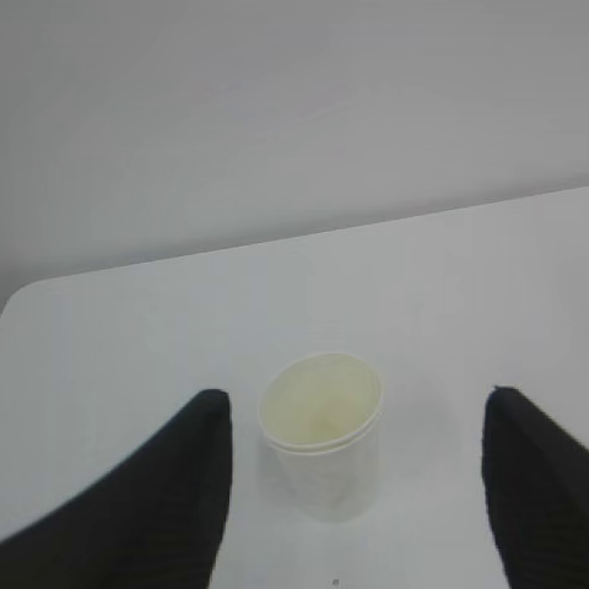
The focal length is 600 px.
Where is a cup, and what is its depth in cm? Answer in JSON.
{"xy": [319, 410], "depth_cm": 39.8}
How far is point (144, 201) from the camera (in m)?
0.614
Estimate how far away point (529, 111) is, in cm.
60.9
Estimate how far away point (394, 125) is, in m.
0.598
